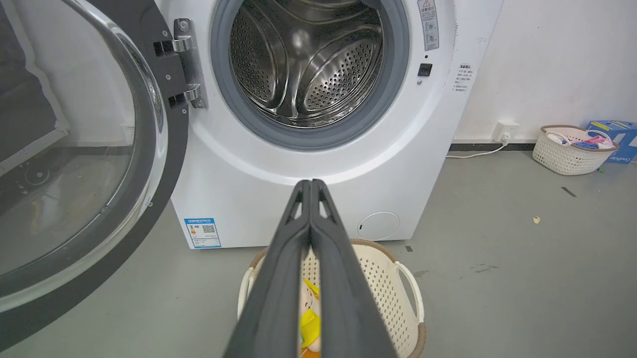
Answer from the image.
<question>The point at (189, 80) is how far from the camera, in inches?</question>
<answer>15.8</answer>
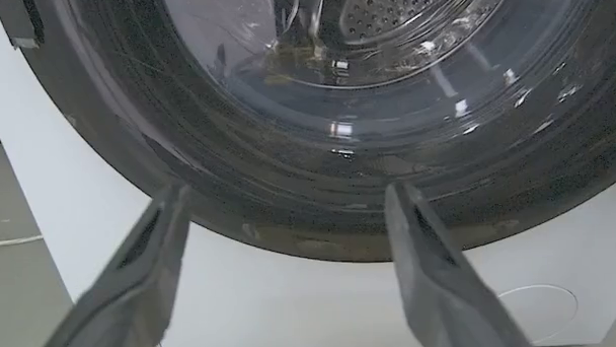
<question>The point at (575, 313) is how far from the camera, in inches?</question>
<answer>21.5</answer>
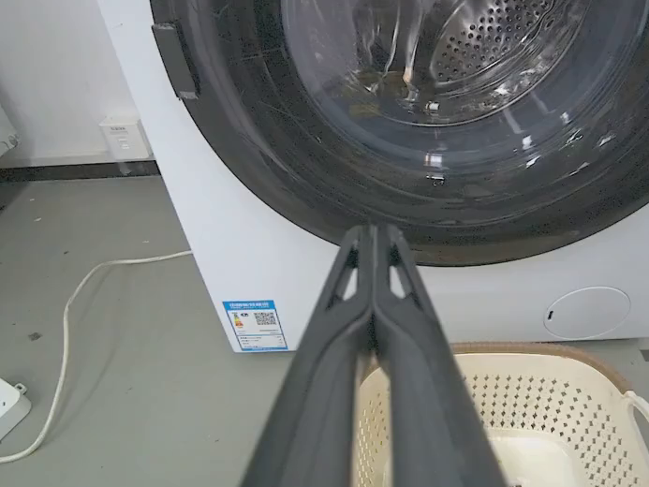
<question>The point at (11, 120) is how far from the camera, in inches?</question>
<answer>44.3</answer>
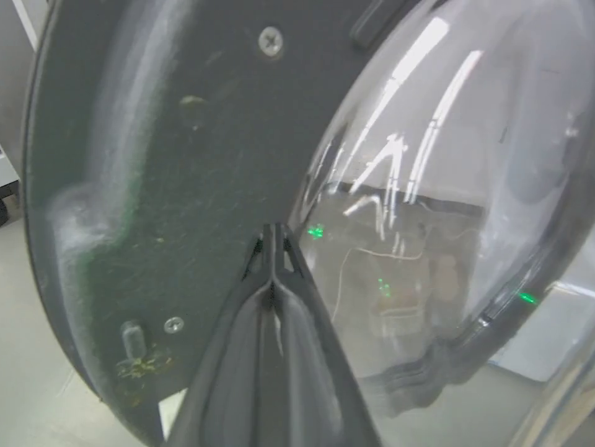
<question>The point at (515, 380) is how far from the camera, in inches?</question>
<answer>22.2</answer>
